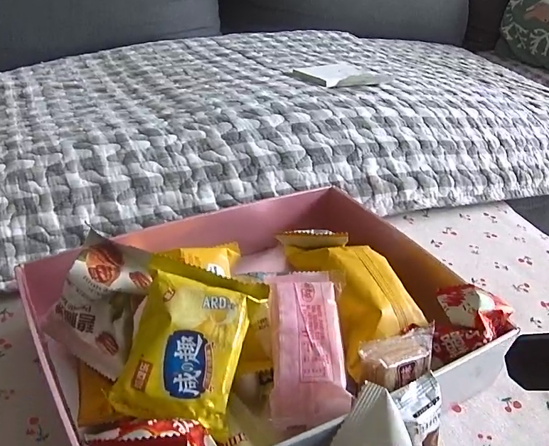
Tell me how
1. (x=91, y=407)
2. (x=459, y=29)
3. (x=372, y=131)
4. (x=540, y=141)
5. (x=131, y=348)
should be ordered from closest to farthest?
(x=91, y=407) < (x=131, y=348) < (x=372, y=131) < (x=540, y=141) < (x=459, y=29)

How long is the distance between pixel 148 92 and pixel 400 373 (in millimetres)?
454

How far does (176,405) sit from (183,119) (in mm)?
315

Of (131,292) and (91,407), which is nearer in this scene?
(91,407)

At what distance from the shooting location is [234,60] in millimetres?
711

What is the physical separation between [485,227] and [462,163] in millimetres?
72

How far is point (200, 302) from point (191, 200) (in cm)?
16.9

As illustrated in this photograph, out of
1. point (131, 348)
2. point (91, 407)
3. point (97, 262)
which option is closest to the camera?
point (91, 407)

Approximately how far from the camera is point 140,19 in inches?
31.87

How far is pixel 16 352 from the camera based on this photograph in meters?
0.312

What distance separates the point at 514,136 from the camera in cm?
57.8

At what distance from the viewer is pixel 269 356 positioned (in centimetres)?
27.8

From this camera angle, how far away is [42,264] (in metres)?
0.322

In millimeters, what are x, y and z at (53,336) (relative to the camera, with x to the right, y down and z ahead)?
(-135, 67, 299)

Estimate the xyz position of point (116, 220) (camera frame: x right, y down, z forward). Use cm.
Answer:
(-12.0, -0.4, 39.6)

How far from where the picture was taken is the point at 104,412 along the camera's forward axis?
24.6cm

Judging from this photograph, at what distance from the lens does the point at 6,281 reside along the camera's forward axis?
0.348 m

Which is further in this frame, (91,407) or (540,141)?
(540,141)

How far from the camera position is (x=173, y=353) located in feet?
0.805

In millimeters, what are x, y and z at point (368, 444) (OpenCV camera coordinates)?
(42, 91, 208)

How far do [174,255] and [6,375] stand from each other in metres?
0.133

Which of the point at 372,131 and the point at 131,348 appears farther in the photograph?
the point at 372,131

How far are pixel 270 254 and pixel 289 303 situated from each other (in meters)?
0.131
